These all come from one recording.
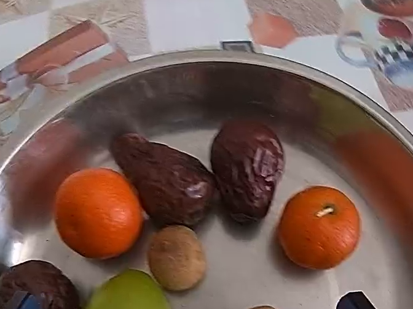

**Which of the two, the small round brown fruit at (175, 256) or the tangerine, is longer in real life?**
The tangerine

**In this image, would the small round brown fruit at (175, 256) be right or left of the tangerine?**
Right

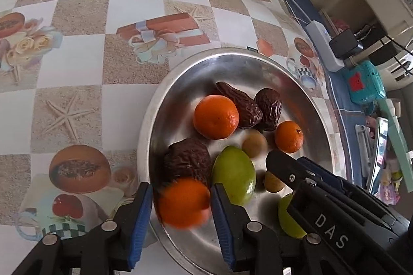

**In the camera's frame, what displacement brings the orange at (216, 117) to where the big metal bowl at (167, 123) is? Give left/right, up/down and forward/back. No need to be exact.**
4 cm left, 0 cm down and 1 cm forward

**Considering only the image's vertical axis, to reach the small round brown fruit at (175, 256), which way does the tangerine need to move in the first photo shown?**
Down

